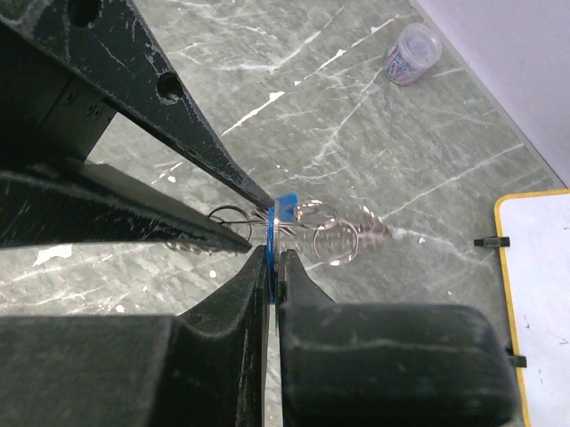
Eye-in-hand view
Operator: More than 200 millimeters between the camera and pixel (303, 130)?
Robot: yes
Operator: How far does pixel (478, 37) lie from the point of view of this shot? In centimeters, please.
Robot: 52.6
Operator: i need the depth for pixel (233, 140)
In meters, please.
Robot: 0.410
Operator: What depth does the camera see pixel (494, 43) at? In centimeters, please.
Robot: 51.4
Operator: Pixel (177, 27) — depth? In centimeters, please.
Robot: 41.8
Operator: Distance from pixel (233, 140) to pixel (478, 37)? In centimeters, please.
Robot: 41.2
